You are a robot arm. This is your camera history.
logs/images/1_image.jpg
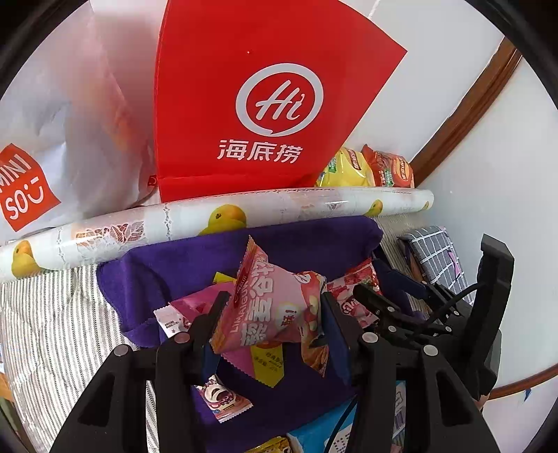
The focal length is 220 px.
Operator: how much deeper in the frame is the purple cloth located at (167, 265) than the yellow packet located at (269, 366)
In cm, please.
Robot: ~4.6 centimeters
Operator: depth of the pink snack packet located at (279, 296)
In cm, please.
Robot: ~9.9 centimeters
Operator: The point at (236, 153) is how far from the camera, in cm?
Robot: ~21.3 centimeters
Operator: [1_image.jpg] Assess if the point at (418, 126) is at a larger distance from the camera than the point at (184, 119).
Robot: yes
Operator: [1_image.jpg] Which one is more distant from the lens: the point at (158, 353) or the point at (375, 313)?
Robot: the point at (375, 313)
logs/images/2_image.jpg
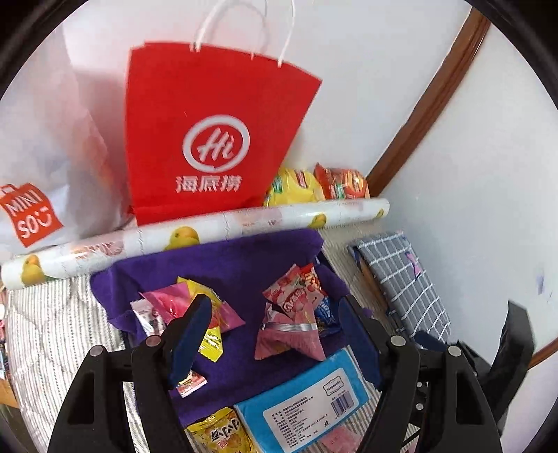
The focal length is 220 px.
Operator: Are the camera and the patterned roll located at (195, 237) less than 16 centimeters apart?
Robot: no
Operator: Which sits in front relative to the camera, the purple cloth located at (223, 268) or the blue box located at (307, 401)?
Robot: the blue box
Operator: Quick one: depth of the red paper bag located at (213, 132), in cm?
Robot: ~22.0 centimeters
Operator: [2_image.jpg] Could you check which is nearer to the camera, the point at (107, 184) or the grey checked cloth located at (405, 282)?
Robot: the point at (107, 184)
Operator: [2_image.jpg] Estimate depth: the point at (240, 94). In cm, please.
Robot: ~19.1 centimeters
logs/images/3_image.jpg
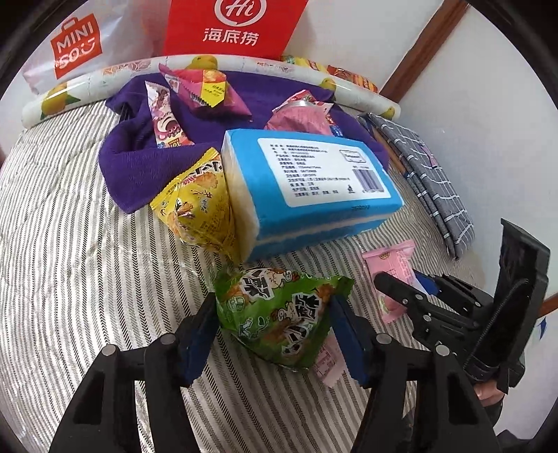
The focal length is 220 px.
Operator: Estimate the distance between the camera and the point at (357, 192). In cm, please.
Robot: ~15.5 centimeters
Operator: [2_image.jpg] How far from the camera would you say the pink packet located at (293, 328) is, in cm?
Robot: ~24.1 centimeters
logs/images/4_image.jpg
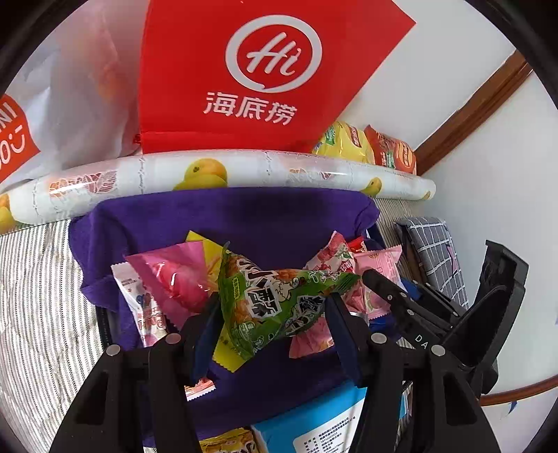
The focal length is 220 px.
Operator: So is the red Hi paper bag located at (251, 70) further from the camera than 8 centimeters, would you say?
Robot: yes
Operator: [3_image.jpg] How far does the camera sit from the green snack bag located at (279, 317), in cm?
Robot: ~10.7 centimeters
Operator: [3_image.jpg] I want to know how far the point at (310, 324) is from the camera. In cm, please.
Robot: ~11.1 centimeters
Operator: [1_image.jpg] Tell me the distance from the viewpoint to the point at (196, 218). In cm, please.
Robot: ~19.5 centimeters
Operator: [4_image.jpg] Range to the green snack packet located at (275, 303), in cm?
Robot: ~10.7 centimeters
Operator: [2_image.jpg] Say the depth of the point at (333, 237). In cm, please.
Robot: ~46.2 centimeters
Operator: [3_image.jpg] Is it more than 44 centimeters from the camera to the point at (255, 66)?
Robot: no
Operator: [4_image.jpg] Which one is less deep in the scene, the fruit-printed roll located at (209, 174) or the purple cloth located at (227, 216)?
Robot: the fruit-printed roll
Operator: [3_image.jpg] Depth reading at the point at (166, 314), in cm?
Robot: ~12.4 centimeters
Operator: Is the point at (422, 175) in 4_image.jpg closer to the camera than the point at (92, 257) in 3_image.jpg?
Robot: no
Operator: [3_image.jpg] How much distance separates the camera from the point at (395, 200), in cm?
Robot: ~17.5 centimeters
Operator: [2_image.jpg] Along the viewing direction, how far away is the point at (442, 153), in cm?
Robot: ~45.8 centimeters
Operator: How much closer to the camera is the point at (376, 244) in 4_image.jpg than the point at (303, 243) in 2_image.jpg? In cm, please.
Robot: 9.9 centimeters
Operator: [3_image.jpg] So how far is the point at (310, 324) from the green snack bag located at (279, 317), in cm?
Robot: ~1.9 centimeters
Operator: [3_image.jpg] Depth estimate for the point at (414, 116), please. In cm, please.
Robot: ~52.0 centimeters
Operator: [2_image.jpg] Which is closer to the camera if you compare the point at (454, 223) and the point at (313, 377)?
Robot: the point at (313, 377)
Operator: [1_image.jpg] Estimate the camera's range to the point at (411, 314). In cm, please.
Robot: ~25.4 centimeters
